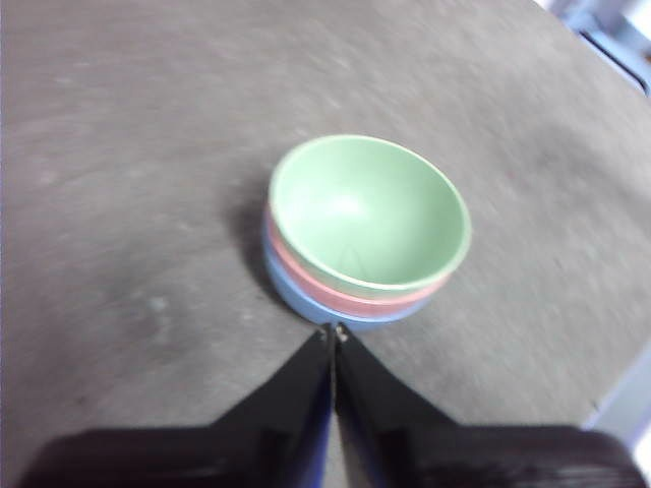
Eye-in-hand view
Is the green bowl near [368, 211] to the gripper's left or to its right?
right
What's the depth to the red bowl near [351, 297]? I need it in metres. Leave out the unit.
0.312
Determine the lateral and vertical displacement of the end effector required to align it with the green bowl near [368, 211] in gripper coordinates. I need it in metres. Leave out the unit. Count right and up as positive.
[0.034, -0.054]
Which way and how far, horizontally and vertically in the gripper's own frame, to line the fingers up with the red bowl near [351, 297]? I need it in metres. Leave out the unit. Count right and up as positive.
[0.012, -0.071]
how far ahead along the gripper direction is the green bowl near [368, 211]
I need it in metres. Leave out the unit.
0.311
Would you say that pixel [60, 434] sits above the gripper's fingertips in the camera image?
no
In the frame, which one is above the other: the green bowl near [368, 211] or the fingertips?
the green bowl near [368, 211]
